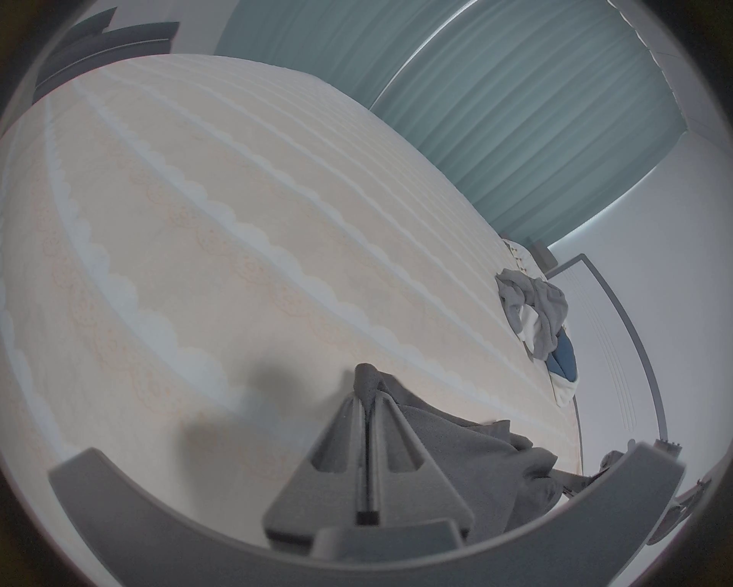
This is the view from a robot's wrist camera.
Question: please estimate depth for pixel (x=377, y=218)
Reply in plain English.
Answer: That's 217 millimeters.

Question: What's the camera's distance to pixel (x=254, y=203)? Reply in plain English.
Answer: It's 127 millimeters away.

Question: Report the depth value at pixel (x=207, y=239). Reply in plain English.
Answer: The depth is 96 millimeters.

Question: Work out how far pixel (x=207, y=239) is from pixel (x=237, y=331). Reply in plain English.
Answer: Estimated: 60 millimeters.

